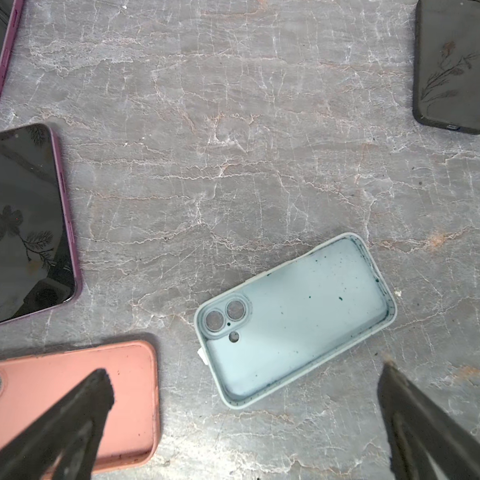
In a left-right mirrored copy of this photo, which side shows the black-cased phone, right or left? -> left
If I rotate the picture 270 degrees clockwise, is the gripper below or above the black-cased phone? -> below
